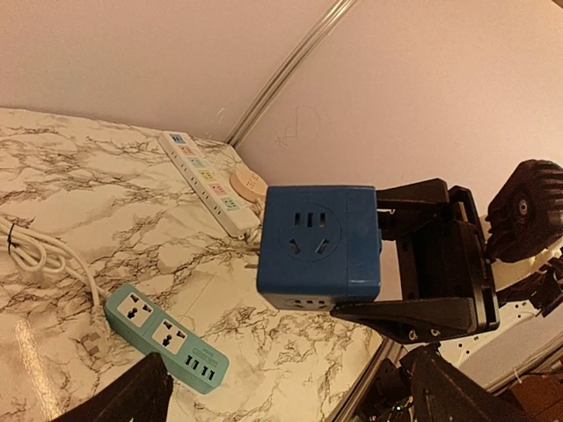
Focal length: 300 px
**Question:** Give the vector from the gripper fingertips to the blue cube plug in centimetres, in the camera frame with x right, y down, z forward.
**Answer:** 1.5, -4.4, 4.8

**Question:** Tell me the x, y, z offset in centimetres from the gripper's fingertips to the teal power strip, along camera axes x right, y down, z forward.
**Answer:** -16.8, 5.9, 19.4

